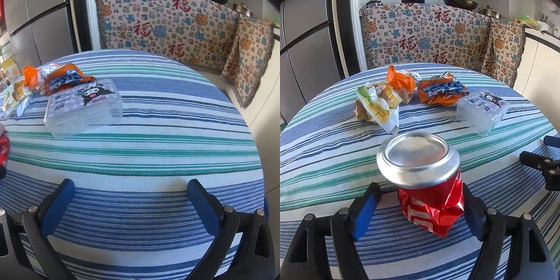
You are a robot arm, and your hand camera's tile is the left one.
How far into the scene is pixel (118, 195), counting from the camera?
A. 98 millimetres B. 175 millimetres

A.

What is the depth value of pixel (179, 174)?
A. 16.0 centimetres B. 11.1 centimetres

B.

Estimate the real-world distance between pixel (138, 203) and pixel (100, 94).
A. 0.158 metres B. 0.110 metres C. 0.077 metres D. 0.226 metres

B.

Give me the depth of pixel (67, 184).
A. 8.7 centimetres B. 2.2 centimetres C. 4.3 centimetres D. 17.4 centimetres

A.

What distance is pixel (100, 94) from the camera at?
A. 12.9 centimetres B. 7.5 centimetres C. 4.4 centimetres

A.

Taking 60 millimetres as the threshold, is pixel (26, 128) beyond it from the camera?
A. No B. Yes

B.

